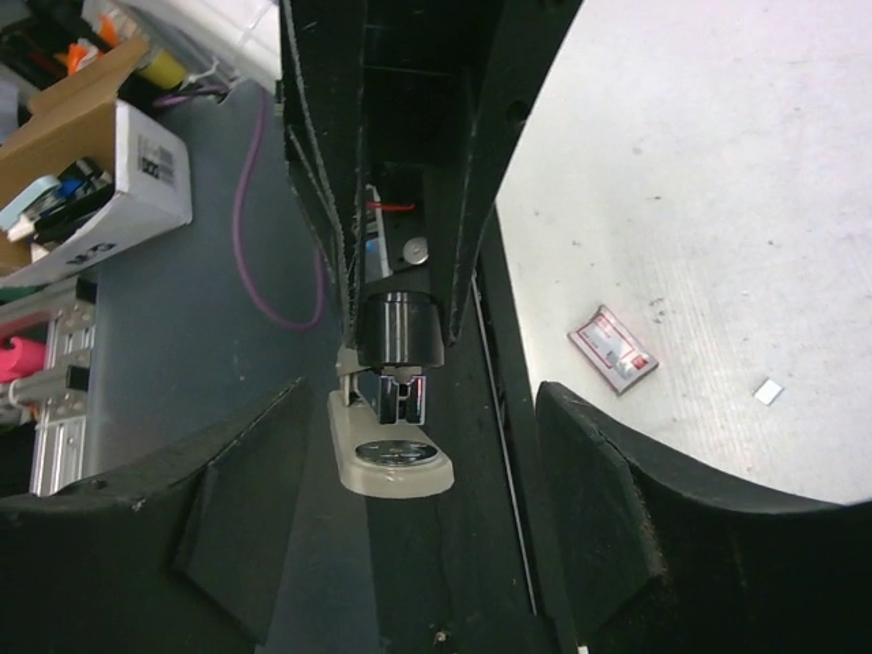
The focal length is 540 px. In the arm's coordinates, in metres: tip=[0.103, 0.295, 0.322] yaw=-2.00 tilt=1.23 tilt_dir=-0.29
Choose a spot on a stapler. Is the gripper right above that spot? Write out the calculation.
Stapler: at (395, 438)
Where the gripper would land: (568, 470)
Error right in the picture ≈ -0.022 m
Error up in the picture ≈ -0.007 m (as if seen from straight overhead; perspective puts the point's pixel above the landing spot)
Picture right, in the arm's axes = (cos(yaw), sin(yaw)) = (cos(-2.00), sin(-2.00)) = (-0.416, -0.909)
Picture up, in the arm's axes = (-sin(yaw), cos(yaw)) = (0.909, -0.416)
Move = error right × picture right + error up × picture up = -0.022 × (-0.416, -0.909) + (-0.007) × (0.909, -0.416) = (0.003, 0.023) m
Goal = tip + move = (0.103, 0.295) + (0.003, 0.023) = (0.106, 0.318) m
Length of the move = √(0.003² + 0.023²) = 0.023 m
Lined up (within 0.02 m)? 0.023 ≥ 0.02, so no
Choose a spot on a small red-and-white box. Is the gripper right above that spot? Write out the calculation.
Small red-and-white box: at (611, 349)
Where the gripper would land: (568, 470)
Error right in the picture ≈ 0.044 m
Error up in the picture ≈ 0.095 m
Picture right, in the arm's axes = (cos(yaw), sin(yaw)) = (cos(-2.00), sin(-2.00)) = (-0.416, -0.909)
Picture up, in the arm's axes = (-sin(yaw), cos(yaw)) = (0.909, -0.416)
Move = error right × picture right + error up × picture up = 0.044 × (-0.416, -0.909) + 0.095 × (0.909, -0.416) = (0.068, -0.080) m
Goal = tip + move = (0.103, 0.295) + (0.068, -0.080) = (0.171, 0.215) m
Length of the move = √(0.068² + (-0.080)²) = 0.105 m
Lined up (within 0.02 m)? 0.105 ≥ 0.02, so no
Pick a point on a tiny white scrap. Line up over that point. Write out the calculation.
Tiny white scrap: at (769, 391)
Where the gripper would land: (568, 470)
Error right in the picture ≈ 0.153 m
Error up in the picture ≈ 0.052 m
Picture right, in the arm's axes = (cos(yaw), sin(yaw)) = (cos(-2.00), sin(-2.00)) = (-0.416, -0.909)
Picture up, in the arm's axes = (-sin(yaw), cos(yaw)) = (0.909, -0.416)
Move = error right × picture right + error up × picture up = 0.153 × (-0.416, -0.909) + 0.052 × (0.909, -0.416) = (-0.016, -0.161) m
Goal = tip + move = (0.103, 0.295) + (-0.016, -0.161) = (0.087, 0.134) m
Length of the move = √((-0.016)² + (-0.161)²) = 0.162 m
Lined up already (within 0.02 m)? 0.162 ≥ 0.02, so no
